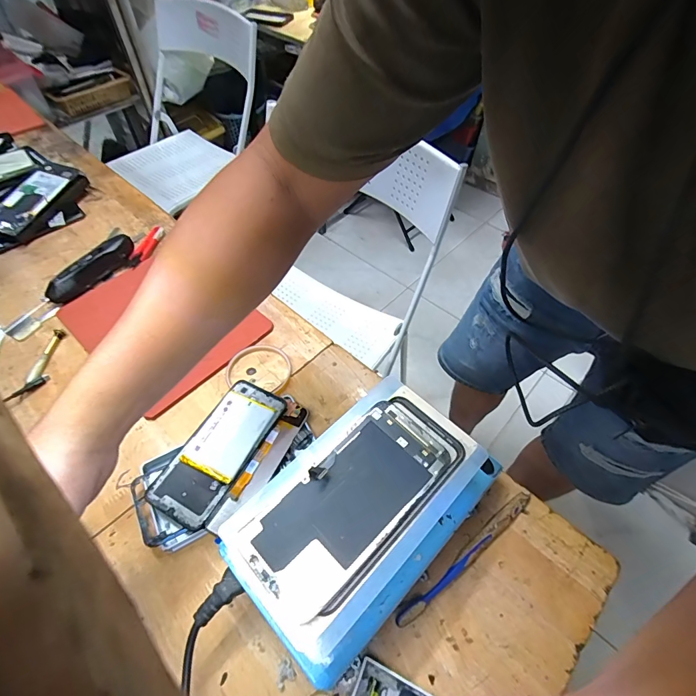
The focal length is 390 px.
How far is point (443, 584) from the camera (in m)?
0.368
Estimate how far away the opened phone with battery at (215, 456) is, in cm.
43.6
